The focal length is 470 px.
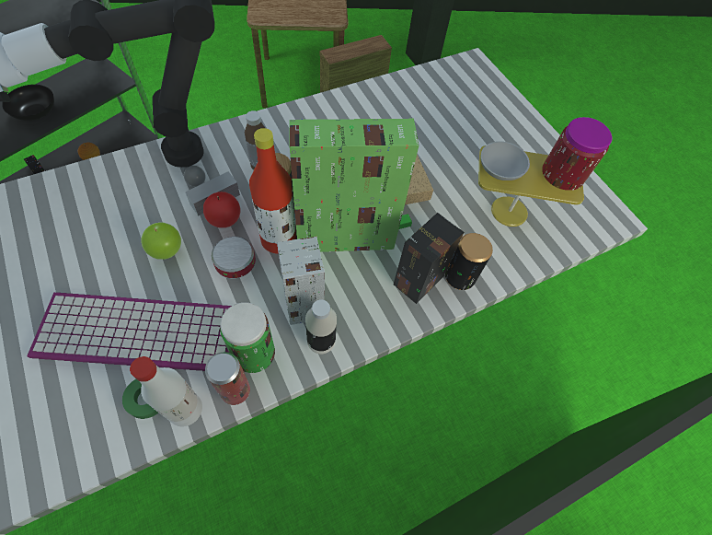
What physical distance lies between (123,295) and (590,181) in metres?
1.090

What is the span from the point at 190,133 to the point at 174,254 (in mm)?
327

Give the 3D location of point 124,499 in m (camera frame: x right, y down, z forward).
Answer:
(-0.740, 0.742, 1.516)

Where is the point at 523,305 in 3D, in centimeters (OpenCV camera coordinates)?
(69.5, 15.6, 195.7)

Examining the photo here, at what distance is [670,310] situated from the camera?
198.6 cm

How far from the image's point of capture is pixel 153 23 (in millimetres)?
836

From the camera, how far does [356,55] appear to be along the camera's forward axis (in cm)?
209.2

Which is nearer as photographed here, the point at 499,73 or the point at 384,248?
the point at 384,248

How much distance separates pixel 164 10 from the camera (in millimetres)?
827

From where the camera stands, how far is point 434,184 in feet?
3.703

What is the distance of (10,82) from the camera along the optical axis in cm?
85.6

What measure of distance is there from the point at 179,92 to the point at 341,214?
0.414m

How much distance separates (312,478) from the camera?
1.580 m

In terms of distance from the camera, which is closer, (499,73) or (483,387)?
(499,73)

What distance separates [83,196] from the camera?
105.0 cm

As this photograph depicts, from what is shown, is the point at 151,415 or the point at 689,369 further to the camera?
the point at 689,369

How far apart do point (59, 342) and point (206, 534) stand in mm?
935
